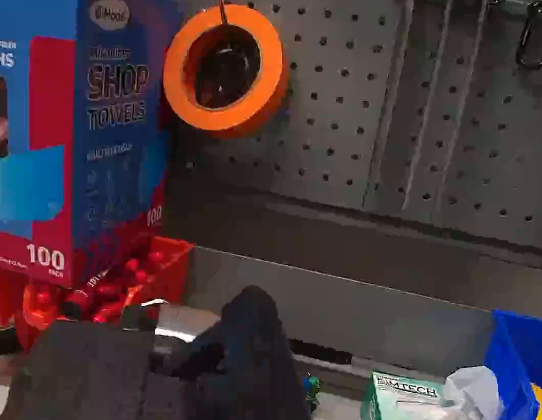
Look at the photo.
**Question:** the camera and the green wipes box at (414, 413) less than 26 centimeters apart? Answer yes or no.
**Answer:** no

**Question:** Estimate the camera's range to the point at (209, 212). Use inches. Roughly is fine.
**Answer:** Looks like 22 inches.

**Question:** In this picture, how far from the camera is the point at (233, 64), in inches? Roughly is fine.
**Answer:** Looks like 20 inches.

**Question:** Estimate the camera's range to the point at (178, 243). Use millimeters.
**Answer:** Its depth is about 544 millimeters.

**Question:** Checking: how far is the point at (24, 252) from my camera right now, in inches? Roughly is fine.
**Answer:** About 16 inches.

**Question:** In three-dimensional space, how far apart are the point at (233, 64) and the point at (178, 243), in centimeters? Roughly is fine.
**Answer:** Estimated: 19 centimeters.

